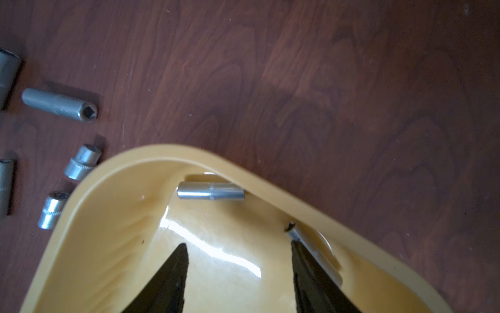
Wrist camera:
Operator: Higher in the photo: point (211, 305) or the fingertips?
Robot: the fingertips
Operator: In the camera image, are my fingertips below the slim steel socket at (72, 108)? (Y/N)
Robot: Y
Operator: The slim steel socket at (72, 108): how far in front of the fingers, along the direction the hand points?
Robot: 5.9 cm
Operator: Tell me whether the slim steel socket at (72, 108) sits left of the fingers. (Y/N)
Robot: Y
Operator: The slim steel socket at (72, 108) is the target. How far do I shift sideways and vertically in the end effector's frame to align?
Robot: left 12.1 cm; up 6.0 cm
